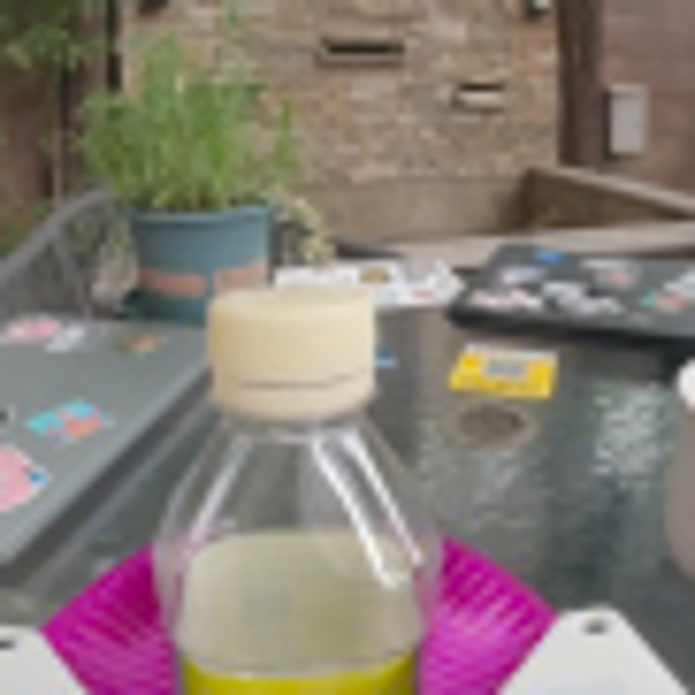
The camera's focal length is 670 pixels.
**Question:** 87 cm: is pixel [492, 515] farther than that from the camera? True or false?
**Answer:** false

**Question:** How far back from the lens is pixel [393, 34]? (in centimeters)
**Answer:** 340.7 cm.

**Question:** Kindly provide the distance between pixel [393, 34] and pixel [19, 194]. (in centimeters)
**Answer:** It comes to 218.6 cm.

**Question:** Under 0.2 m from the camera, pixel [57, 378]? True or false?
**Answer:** false

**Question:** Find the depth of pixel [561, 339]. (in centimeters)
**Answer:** Its depth is about 59.2 cm.

